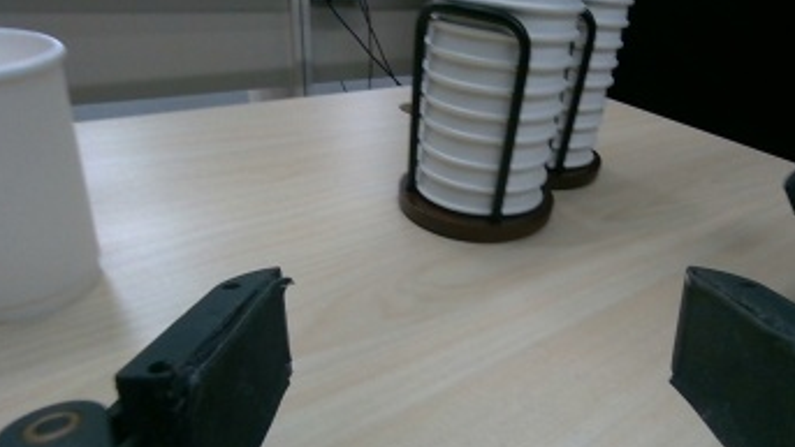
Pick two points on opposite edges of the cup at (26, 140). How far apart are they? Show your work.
Actual size: about 12.8 cm
Endpoints: (26, 31), (26, 318)
Size in the image = 318 - 31 = 287 px
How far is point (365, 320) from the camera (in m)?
0.244
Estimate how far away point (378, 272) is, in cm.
27.8
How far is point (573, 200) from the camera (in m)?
0.378
